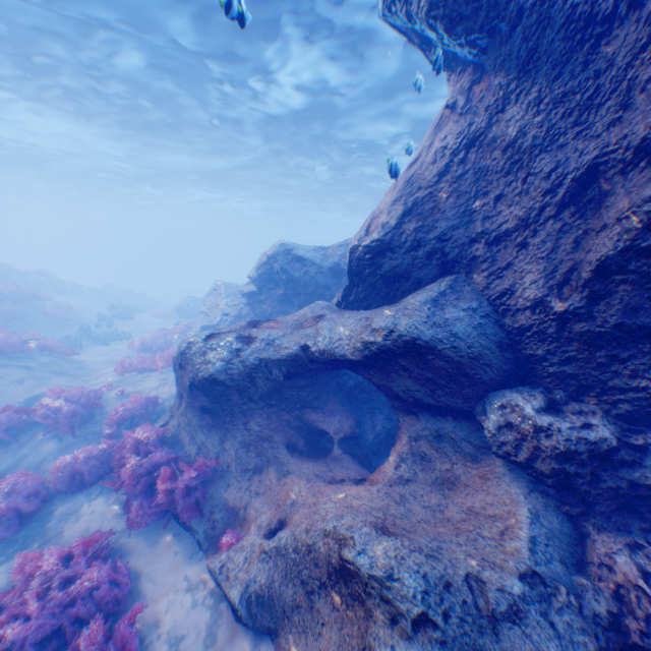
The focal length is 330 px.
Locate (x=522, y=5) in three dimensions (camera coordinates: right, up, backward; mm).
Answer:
(2466, 4008, -4078)

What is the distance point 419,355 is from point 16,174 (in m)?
50.6

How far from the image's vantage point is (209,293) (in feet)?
56.5

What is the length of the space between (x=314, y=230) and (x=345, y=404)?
5844 centimetres

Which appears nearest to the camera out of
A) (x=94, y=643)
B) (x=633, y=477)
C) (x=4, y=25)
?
(x=633, y=477)

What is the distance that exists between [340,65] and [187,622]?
17412mm

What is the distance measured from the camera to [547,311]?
4379 mm

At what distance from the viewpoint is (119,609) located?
4.95 meters

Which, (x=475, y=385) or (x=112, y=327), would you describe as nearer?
(x=475, y=385)

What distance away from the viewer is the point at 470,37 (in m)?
4.58

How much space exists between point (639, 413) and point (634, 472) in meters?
0.69

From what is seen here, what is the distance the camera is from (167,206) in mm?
49469

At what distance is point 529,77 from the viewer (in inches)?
173

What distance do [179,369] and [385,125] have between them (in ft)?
57.4

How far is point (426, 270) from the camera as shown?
584 cm

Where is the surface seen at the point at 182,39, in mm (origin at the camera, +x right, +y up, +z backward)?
(-5478, 10975, -12477)

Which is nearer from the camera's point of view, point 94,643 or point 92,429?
point 94,643

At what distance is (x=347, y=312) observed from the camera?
22.5 feet

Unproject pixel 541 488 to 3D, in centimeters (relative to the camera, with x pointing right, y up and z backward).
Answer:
(292, -221, -440)

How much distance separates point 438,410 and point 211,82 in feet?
58.1

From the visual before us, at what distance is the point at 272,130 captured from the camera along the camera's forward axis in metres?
19.9

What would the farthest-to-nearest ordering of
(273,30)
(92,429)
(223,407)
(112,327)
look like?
(112,327) > (273,30) > (92,429) > (223,407)

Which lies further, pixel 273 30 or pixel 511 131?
pixel 273 30
